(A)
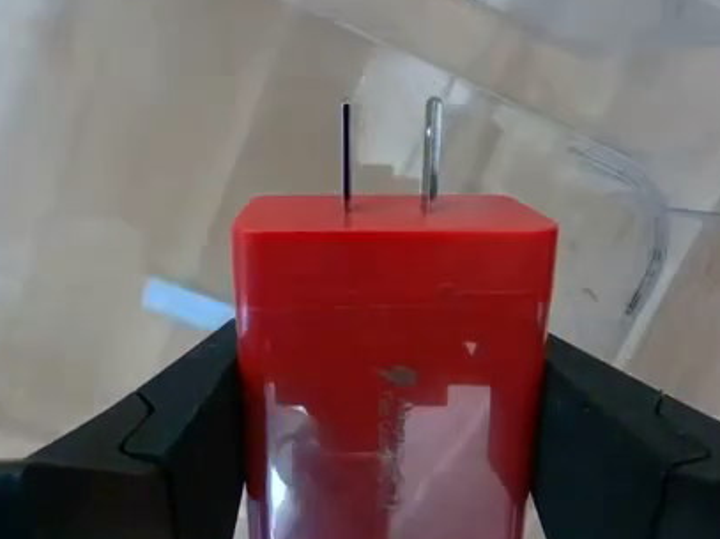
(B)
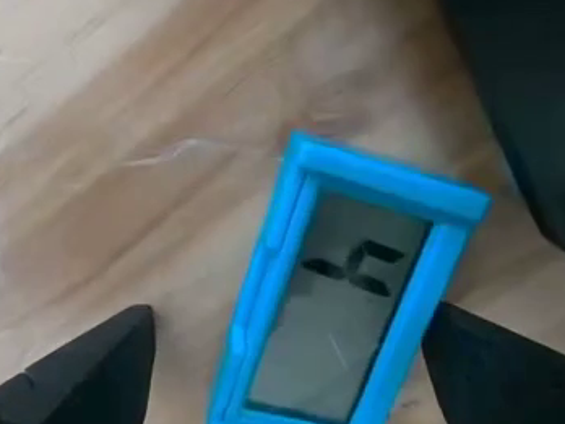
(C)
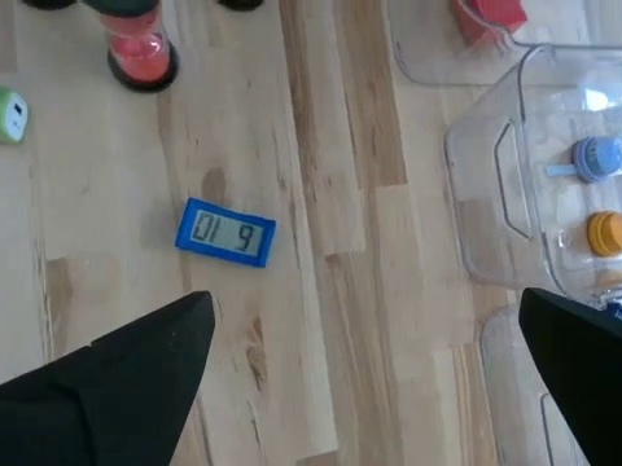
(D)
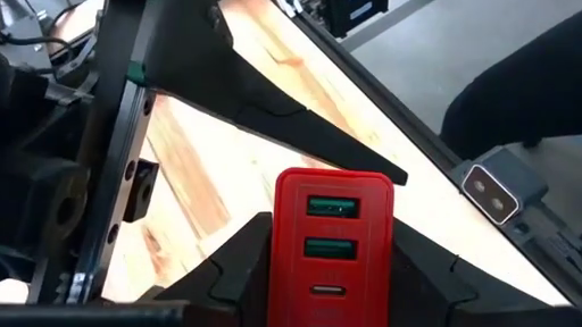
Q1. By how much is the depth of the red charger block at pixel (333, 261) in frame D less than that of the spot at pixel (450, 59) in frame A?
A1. 0.071 meters.

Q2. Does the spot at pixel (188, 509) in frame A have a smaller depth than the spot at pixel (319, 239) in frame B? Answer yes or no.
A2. Yes.

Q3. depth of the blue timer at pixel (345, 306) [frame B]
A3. 0.107 meters.

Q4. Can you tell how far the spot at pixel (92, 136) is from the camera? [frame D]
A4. 0.104 meters.

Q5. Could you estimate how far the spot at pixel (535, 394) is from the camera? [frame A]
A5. 0.089 meters.

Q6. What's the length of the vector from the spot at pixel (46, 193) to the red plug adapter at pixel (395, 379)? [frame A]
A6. 0.120 meters.

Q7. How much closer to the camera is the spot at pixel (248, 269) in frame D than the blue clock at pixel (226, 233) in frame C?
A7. 0.225 meters.

